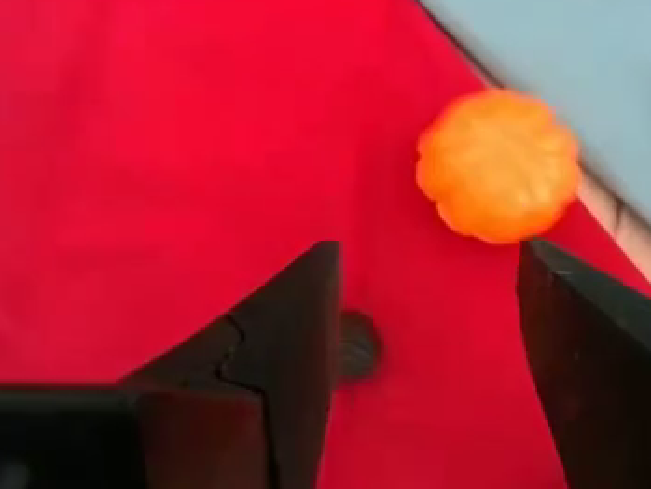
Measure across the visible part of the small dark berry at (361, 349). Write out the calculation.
Physical size ≈ 1.9 cm
Edges: (361, 314), (361, 379)
Apparent size = 379 - 314 = 65 px
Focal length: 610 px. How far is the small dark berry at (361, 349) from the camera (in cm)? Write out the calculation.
Depth = focal length × physical size / apparent size = 610 × 1.9 / 65 = 17.8 cm
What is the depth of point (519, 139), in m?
0.184
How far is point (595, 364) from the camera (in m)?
0.070
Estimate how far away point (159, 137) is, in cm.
21.8
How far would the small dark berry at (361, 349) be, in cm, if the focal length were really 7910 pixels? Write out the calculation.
Depth = focal length × physical size / apparent size = 7910 × 1.9 / 65 = 231.2 cm
